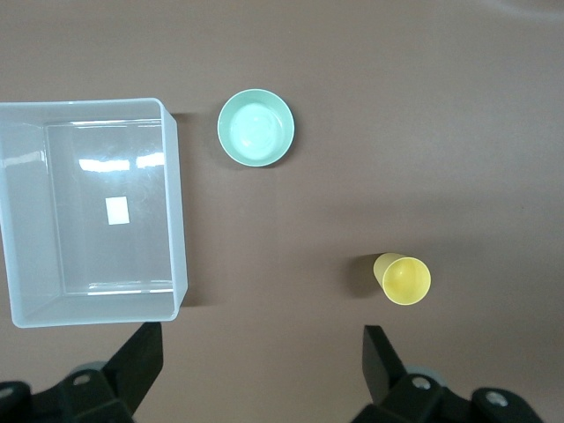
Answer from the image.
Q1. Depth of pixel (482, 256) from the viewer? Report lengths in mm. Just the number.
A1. 615

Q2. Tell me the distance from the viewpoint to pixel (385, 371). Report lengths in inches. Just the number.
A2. 4.6

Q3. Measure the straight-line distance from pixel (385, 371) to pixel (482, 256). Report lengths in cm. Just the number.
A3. 59.5

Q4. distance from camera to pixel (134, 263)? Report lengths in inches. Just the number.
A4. 23.3

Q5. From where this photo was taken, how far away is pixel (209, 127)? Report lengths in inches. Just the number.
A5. 22.6

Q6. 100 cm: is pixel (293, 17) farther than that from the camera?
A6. No

